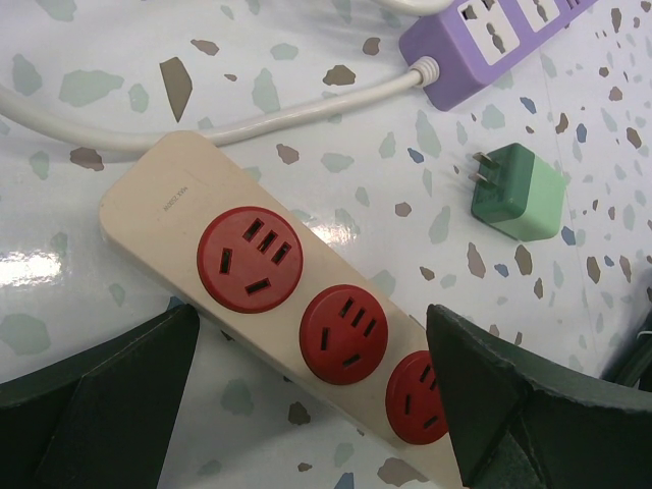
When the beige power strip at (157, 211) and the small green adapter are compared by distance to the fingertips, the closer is the beige power strip.
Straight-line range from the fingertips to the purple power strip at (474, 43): 15.9cm.
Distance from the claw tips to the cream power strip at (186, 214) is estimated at 5.6cm.
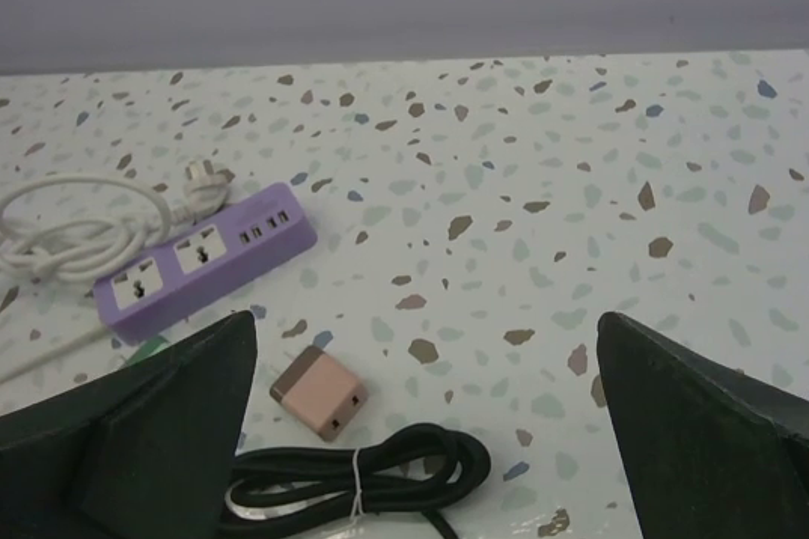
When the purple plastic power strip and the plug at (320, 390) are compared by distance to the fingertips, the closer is the plug.
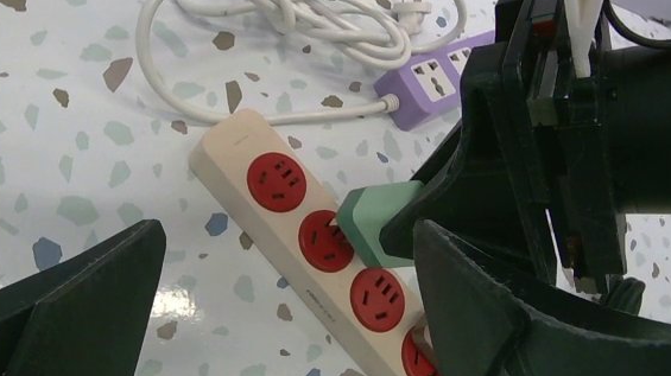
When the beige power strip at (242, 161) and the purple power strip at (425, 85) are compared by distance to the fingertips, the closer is the beige power strip.
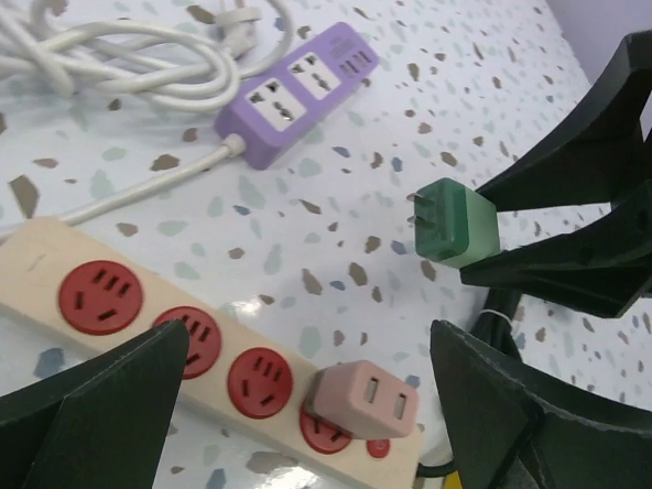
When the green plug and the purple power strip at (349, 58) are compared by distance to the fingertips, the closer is the green plug.
